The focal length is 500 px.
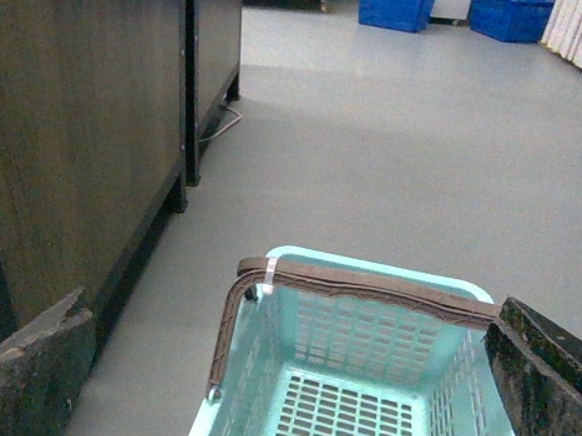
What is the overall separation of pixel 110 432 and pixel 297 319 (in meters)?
0.28

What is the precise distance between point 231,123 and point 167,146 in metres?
0.58

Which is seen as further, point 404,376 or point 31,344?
point 404,376

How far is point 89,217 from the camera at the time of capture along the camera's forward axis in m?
0.59

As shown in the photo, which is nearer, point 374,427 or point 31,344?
point 31,344

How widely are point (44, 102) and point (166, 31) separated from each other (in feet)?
1.37

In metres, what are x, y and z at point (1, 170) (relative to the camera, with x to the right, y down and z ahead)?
(-0.238, -0.040, 0.390)

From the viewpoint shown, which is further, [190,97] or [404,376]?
[190,97]

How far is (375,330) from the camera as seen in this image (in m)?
0.68

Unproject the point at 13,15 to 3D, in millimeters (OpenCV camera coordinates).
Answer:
(-226, -165, 381)

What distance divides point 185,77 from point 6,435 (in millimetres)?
947

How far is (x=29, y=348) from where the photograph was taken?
0.249 ft

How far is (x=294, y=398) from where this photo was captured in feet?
2.30

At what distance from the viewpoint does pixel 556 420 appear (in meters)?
0.08

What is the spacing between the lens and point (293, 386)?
71.6 cm

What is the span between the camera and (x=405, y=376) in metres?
0.71

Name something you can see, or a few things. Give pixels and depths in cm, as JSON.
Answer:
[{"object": "dark wood cabinet", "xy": [51, 89], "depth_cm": 46.2}]

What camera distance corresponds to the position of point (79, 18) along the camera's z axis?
505mm
